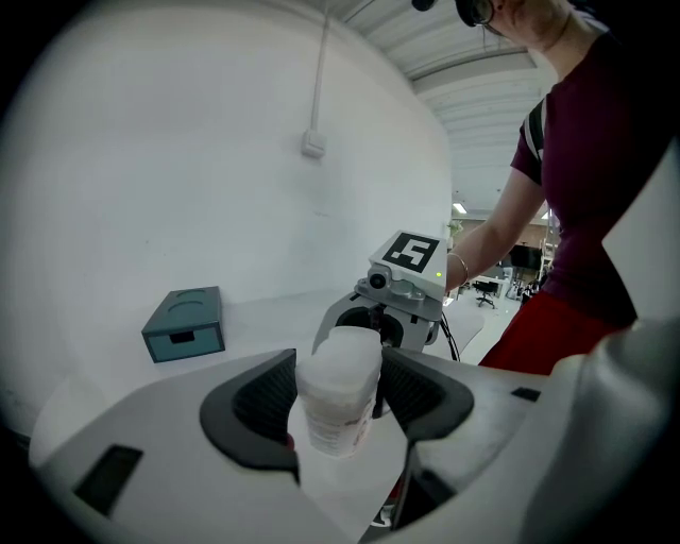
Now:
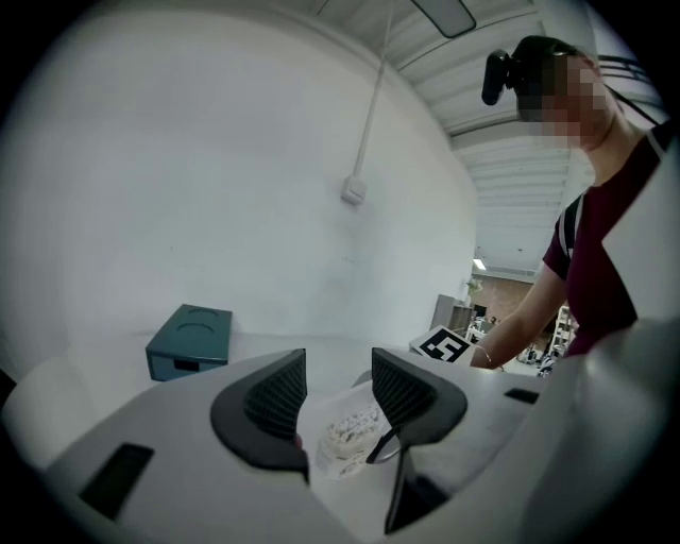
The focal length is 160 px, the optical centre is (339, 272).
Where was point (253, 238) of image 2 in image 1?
[221, 210]
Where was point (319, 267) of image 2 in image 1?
[292, 225]
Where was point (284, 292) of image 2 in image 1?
[263, 257]
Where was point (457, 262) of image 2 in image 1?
[434, 204]
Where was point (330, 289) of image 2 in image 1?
[309, 245]
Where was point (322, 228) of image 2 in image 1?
[287, 187]
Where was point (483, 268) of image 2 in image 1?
[464, 211]
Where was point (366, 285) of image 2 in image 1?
[343, 236]
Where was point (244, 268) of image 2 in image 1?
[219, 241]
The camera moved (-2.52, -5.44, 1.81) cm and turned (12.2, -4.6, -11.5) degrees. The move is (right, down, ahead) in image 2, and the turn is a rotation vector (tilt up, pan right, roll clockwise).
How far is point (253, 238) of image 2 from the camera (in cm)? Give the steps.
In image 1: (221, 210)
Lens distortion: too large to triangulate
Depth by eye ~ 44.0 cm
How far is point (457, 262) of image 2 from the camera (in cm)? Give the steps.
In image 1: (434, 204)
Lens distortion: too large to triangulate
Depth by eye ~ 136.1 cm
